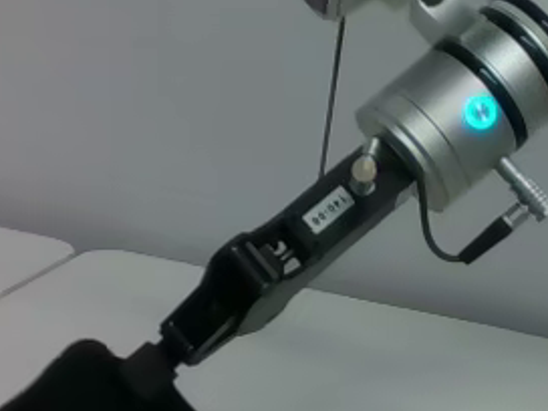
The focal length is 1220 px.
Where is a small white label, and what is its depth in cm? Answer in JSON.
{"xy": [337, 202], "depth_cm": 51.7}
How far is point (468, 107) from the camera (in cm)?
51.8
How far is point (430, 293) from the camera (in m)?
0.885
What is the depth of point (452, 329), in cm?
84.8
